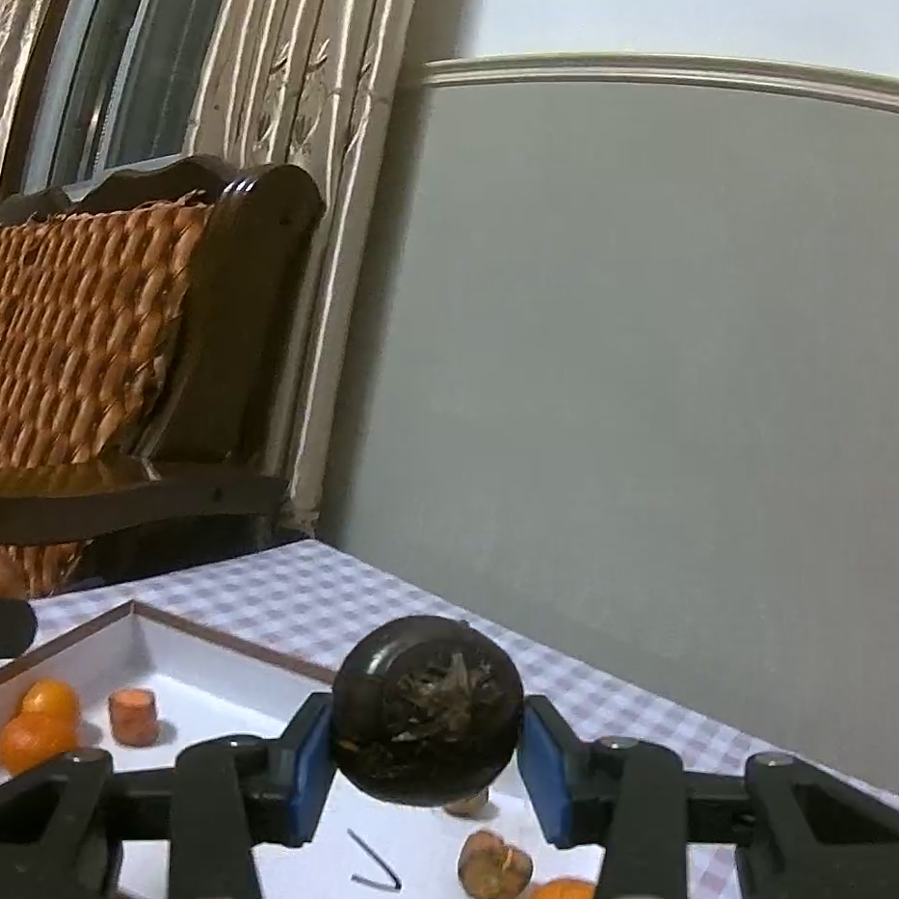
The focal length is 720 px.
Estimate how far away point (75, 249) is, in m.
0.82
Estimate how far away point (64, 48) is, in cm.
145.2
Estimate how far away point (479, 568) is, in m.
0.72
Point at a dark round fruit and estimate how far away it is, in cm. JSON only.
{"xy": [428, 694], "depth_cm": 12.8}
